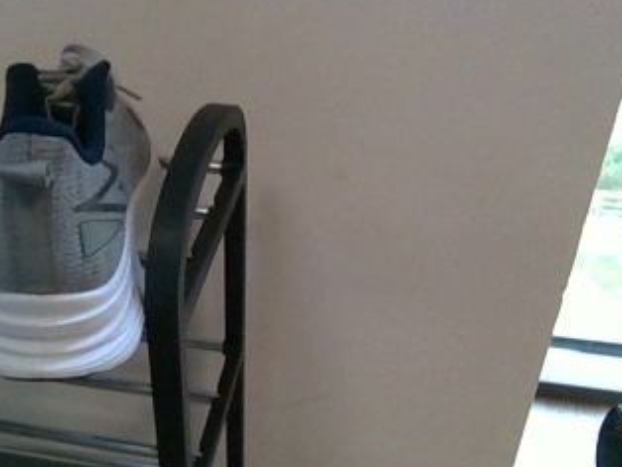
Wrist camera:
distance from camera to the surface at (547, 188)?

0.596 m

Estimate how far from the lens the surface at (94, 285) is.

0.363 m

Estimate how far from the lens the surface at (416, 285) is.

0.645 m

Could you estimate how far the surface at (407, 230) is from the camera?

0.619 m

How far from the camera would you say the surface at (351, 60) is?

0.552 m

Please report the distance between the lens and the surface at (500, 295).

0.647 m

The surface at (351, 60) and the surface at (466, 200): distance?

0.139 m

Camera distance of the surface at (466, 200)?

0.604 m

